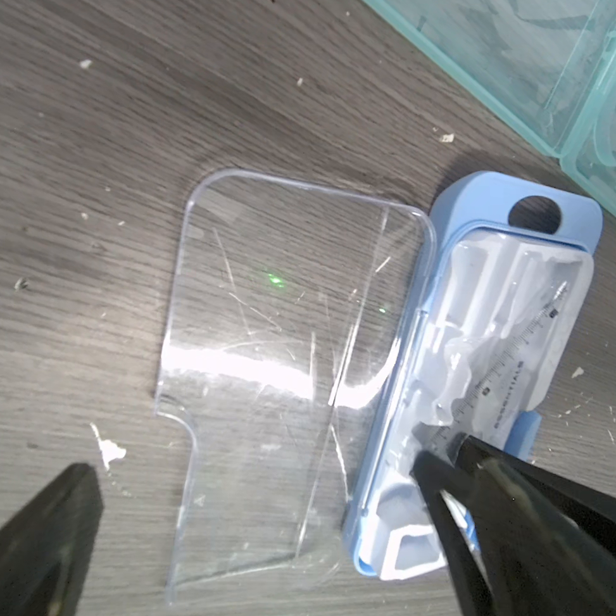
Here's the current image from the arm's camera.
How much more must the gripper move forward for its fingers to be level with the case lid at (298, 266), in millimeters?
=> 85 mm.
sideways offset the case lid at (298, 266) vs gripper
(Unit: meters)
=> 0.010 m right.
